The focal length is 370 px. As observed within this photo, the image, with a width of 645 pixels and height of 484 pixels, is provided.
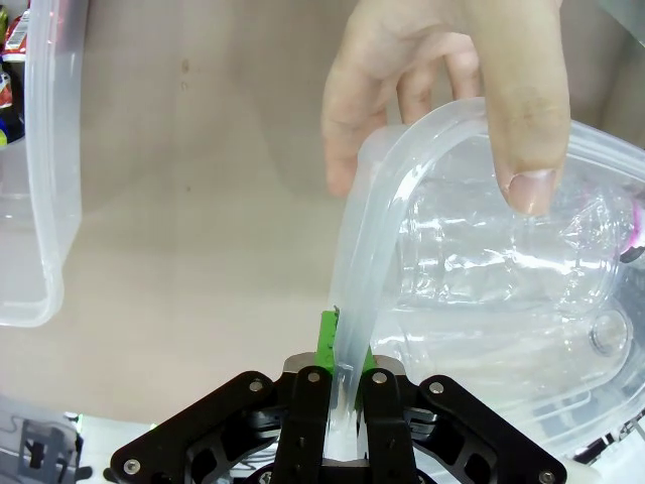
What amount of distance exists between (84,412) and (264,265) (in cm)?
35.0

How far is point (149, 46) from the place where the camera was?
0.672ft

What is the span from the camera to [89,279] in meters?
0.29

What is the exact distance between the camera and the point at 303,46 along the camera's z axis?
22.5cm

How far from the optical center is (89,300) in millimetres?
298

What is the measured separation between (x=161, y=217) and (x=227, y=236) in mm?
56

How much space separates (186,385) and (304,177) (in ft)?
0.89

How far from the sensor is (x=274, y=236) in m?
0.30

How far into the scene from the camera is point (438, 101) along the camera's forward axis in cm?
25.9

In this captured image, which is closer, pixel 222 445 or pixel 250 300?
pixel 222 445

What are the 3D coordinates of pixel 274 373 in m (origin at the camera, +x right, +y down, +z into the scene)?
(-0.053, 0.139, 0.385)

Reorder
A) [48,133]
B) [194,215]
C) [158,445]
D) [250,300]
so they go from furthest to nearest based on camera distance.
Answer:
[250,300] > [194,215] > [48,133] > [158,445]

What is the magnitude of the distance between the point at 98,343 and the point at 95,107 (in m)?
0.24

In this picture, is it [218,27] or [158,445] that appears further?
[218,27]

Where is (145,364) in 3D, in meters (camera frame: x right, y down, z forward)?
(-0.191, 0.126, 0.349)

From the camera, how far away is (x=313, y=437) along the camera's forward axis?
0.08 meters

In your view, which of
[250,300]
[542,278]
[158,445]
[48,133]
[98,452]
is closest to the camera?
[158,445]

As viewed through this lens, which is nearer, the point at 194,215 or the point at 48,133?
the point at 48,133

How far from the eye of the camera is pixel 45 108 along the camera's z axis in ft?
0.45

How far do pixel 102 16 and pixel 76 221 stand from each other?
0.536 ft

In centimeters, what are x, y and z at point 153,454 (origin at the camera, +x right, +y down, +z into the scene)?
(-4.1, 5.1, 7.3)

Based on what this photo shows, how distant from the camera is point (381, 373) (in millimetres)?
111

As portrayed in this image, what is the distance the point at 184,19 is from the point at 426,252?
0.22 metres
